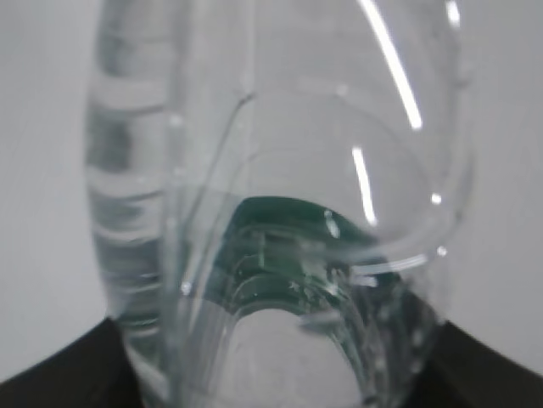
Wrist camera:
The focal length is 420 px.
What depth would a depth sensor at the camera report for the surface at column 510, row 89?
[1] 21 cm [2] 14 cm [3] 10 cm [4] 32 cm
1
Determine whether the surface at column 508, row 305 or the surface at column 5, row 19 is closer to the camera.
[1] the surface at column 508, row 305 [2] the surface at column 5, row 19
2
Depth reading at the surface at column 29, row 195?
[1] 67 cm [2] 19 cm [3] 36 cm [4] 10 cm
2
Tell me if the surface at column 506, row 255 is nearer to the camera than 14 cm.
[1] Yes [2] No
2
How far is the surface at column 501, row 240 from me, looking through this camera?
[1] 22 cm [2] 10 cm
1
How far is the surface at column 505, row 145 from where the picture was taken?
[1] 22 cm [2] 43 cm
1
